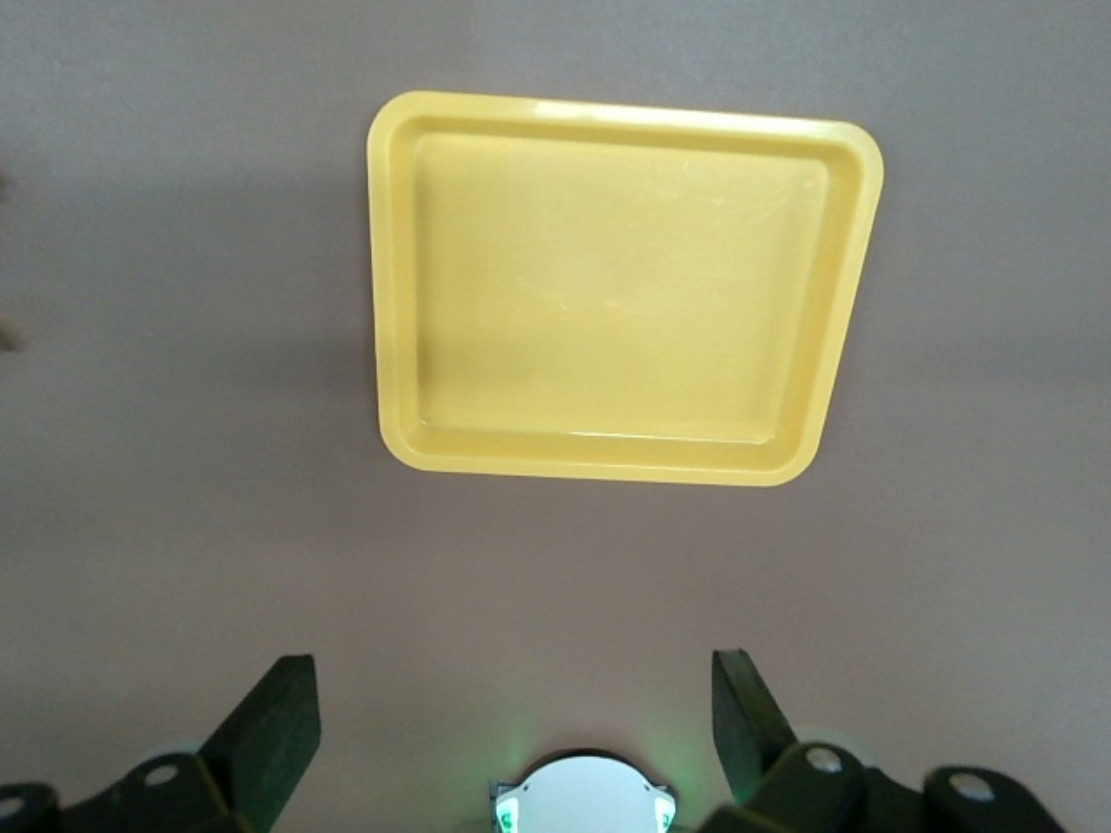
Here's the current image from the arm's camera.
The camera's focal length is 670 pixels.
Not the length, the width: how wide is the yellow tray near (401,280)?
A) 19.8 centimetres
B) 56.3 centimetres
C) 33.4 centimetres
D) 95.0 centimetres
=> C) 33.4 centimetres
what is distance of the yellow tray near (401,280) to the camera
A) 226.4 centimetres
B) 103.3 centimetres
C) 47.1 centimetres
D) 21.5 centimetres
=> C) 47.1 centimetres
